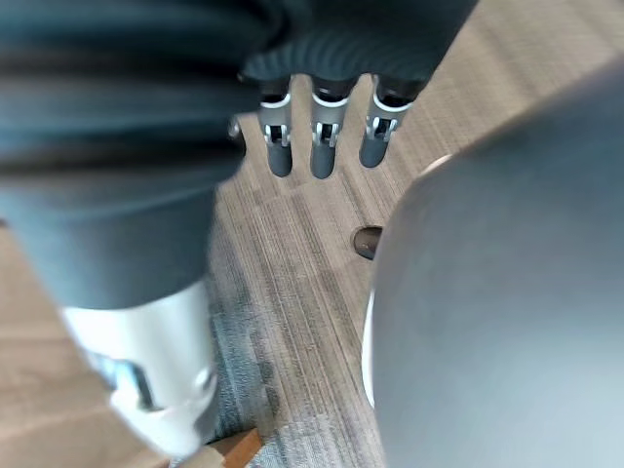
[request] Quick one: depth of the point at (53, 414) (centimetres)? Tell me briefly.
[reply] About 34.3 cm from the camera.
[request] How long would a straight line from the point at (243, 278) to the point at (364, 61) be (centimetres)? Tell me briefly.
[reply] Roughly 61.8 cm.
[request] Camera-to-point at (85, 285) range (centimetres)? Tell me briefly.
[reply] 6.9 cm, roughly.
